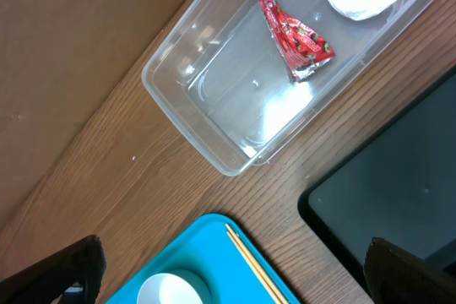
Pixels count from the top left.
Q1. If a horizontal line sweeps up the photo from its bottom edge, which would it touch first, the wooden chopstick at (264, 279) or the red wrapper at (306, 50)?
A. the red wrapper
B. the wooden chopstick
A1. B.

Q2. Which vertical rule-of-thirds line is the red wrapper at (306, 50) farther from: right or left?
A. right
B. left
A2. B.

